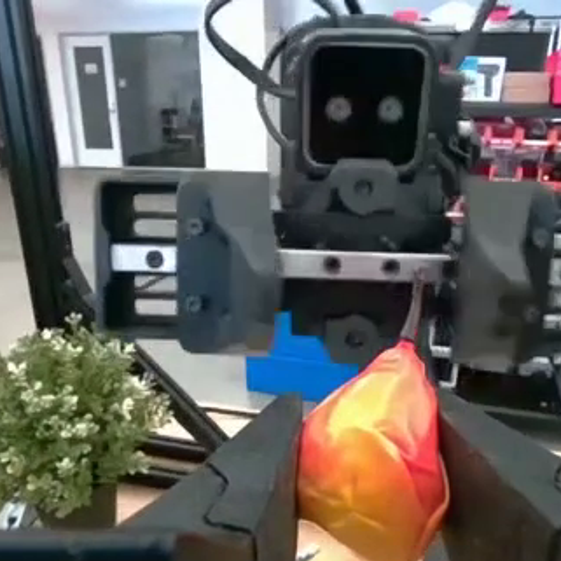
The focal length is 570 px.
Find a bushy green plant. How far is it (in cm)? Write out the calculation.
Position in the image: (55, 422)
Endpoints: (24, 338), (77, 508)
Apparent span = √((77 − 24)² + (508 − 338)²) = 178 px
Physical span ≈ 15.0 cm
Depth = focal length × physical span / apparent span = 570 × 15.0 / 178 = 48.0 cm
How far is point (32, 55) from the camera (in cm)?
50.1
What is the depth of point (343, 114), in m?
0.202
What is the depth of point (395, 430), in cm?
8.6
